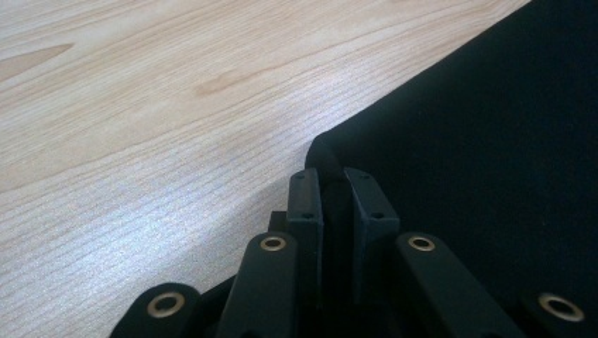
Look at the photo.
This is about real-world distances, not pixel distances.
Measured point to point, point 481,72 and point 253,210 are 0.12 m apart.
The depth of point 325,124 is 0.13 m.
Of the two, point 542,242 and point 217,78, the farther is point 217,78.
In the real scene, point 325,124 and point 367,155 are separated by 0.03 m, point to point.
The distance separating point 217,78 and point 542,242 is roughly 0.13 m.
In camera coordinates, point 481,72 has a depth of 0.14 m.
